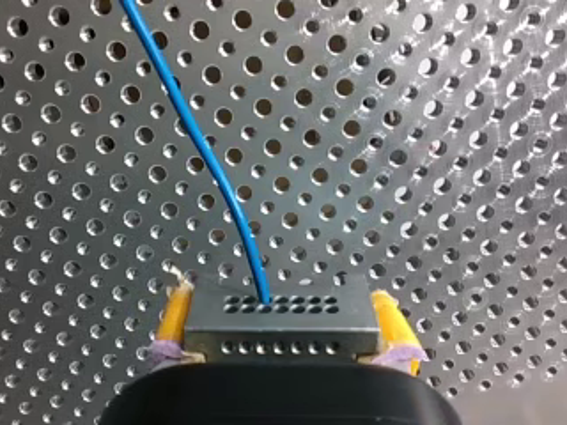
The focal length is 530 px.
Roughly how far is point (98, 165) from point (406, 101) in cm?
15.6

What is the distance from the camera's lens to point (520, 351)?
1.029 ft

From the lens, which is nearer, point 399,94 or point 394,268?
point 399,94

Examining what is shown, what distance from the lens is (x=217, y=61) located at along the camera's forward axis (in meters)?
0.252

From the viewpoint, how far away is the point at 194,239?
0.282 m

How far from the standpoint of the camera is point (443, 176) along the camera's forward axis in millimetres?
275

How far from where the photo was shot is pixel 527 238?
11.49 inches

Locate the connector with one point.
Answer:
(282,333)

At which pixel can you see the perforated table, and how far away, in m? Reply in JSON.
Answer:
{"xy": [473, 177], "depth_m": 0.277}

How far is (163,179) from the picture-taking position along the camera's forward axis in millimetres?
270

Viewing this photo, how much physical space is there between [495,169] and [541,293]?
3.15 inches

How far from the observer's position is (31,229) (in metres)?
0.277

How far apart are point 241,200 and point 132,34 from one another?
0.309 ft

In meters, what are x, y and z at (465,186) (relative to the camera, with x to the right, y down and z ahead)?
(0.093, -0.013, 0.277)

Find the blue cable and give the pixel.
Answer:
(195, 124)

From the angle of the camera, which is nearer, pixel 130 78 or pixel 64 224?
pixel 130 78

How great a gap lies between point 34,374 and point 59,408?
0.088ft

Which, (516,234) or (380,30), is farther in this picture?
(516,234)

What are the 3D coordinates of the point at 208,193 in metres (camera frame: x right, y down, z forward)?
(-0.039, -0.010, 0.274)

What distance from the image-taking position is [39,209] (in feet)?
0.899
